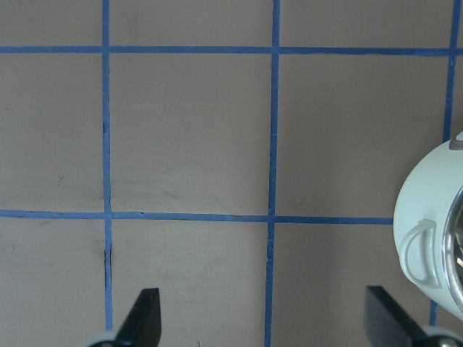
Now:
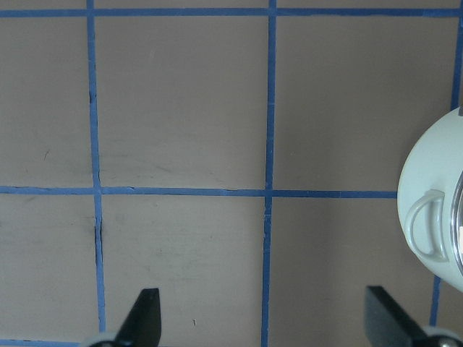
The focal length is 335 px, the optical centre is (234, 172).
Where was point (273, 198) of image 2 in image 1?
[276, 224]
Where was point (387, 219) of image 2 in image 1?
[384, 244]
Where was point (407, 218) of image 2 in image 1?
[402, 246]
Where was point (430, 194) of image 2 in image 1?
[423, 223]
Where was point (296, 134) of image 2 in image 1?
[298, 163]
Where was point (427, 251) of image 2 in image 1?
[422, 278]
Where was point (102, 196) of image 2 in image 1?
[112, 220]
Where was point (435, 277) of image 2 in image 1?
[431, 302]
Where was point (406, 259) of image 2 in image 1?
[403, 283]
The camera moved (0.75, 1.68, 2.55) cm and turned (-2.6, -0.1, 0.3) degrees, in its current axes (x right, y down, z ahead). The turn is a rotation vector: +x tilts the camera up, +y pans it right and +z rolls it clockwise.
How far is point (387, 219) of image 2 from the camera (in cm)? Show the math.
Same point in image 1: (384, 244)
Lens distortion: small
Without the rotation = (384, 244) rotated by (2.6, 0.1, -0.3) degrees = (384, 228)
Shift in y = 228 - 219 = 9 px, too small to triangulate
Depth ≈ 45.7 cm
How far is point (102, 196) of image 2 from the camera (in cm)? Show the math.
Same point in image 1: (112, 220)
Lens distortion: small
Without the rotation = (112, 220) rotated by (2.6, 0.1, -0.3) degrees = (114, 205)
Shift in x = 114 - 102 = 12 px
Pixels from centre = 114 - 234 = -120 px
Depth = (focal length * move right - pixels from centre * move ahead) / shift = (335 * 0.75 - (-120) * 2.55) / 12 = (251.25 - (-306)) / 12 = 557.25 / 12 = 46.4 cm
